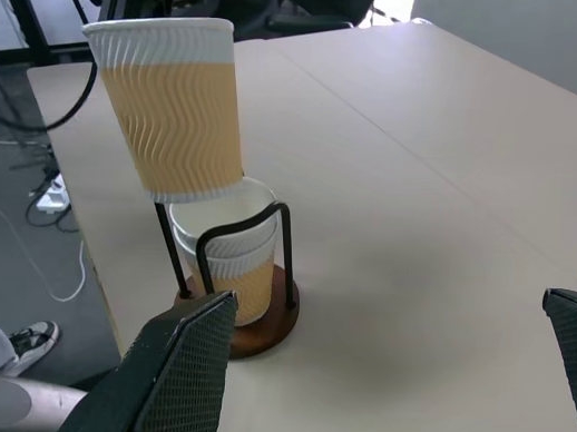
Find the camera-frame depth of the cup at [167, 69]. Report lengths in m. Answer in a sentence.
From where the picture was taken, the cup at [167, 69] is about 0.206 m away.
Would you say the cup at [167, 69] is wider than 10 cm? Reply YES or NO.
NO
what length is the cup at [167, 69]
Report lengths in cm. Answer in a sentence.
Judging from the image, the cup at [167, 69] is about 9.1 cm long.
